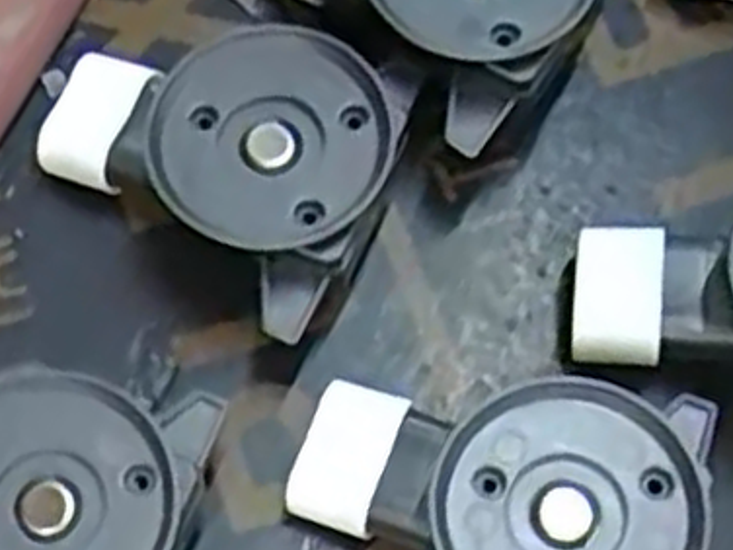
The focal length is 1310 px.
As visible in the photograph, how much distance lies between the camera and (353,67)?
0.765 ft

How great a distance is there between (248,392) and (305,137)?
48 millimetres

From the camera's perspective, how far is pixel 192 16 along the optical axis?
0.27 m

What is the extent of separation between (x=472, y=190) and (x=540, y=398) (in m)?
0.06

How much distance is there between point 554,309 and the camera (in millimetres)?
251

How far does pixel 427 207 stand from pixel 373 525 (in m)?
0.07

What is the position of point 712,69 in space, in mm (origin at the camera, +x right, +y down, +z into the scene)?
(69, -41, 272)

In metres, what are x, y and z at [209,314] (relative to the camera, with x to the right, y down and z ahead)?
(-0.030, 0.008, 0.249)

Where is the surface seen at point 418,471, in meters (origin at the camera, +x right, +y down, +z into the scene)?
(0.009, 0.033, 0.219)

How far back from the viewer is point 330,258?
0.22 meters

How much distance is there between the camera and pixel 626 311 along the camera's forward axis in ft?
0.78

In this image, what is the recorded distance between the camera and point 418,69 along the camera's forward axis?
247mm

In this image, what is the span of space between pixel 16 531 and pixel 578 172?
127mm

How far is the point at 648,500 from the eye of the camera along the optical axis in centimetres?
21.1

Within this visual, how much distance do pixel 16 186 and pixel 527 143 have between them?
0.329 ft

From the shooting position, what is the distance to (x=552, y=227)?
25.4cm

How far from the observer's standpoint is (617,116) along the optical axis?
26.6cm

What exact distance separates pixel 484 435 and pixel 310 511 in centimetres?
3.4
